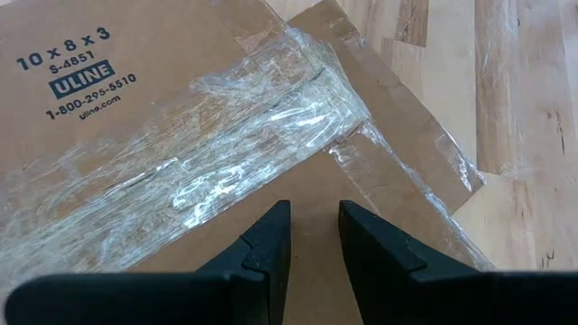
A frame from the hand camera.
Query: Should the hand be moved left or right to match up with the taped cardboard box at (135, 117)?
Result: left
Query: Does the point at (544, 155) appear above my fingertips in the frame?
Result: yes
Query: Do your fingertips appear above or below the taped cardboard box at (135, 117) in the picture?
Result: below
